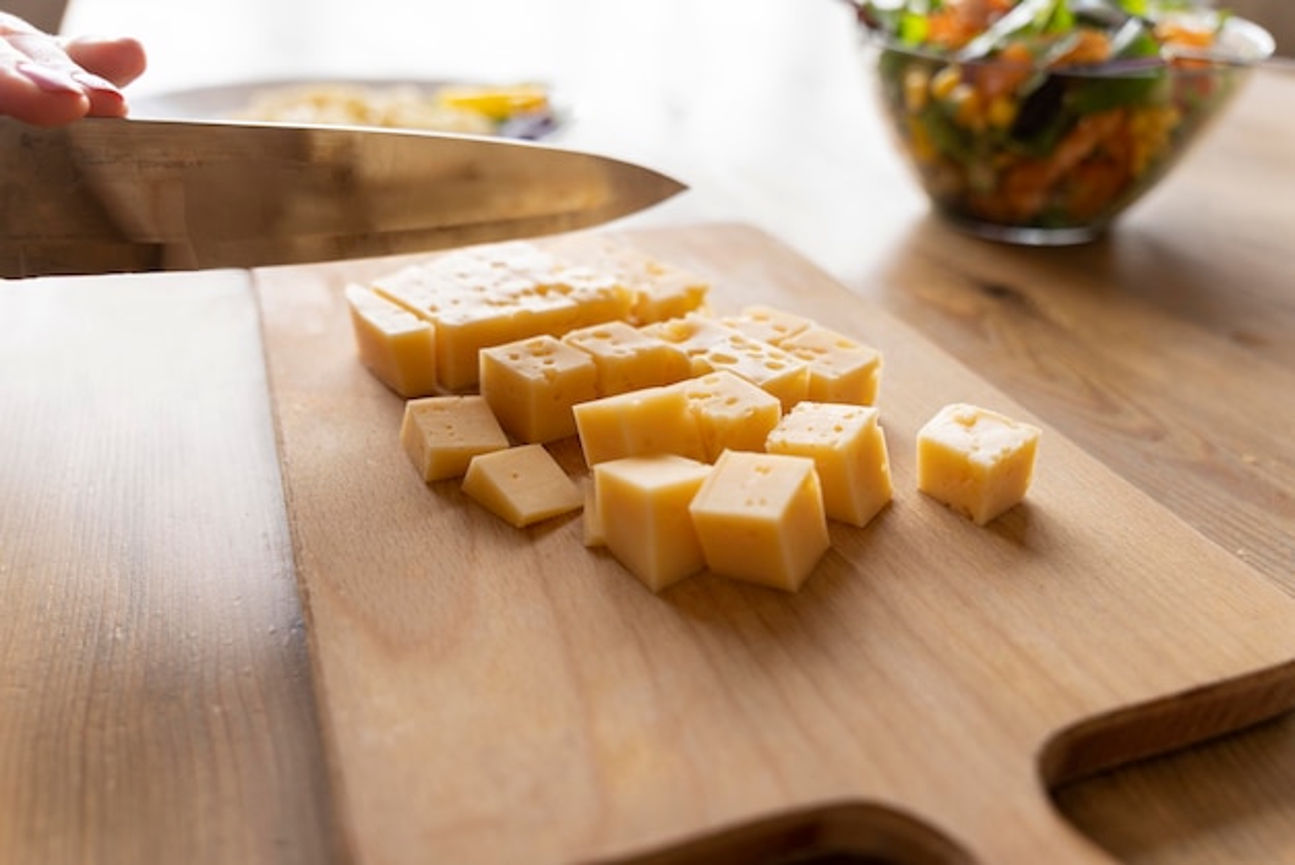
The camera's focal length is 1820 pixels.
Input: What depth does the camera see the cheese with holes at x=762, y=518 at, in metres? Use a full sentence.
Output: The camera sees the cheese with holes at x=762, y=518 at a depth of 0.311 m.
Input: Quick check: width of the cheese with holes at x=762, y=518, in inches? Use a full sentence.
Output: The width across the cheese with holes at x=762, y=518 works out to 0.9 in.
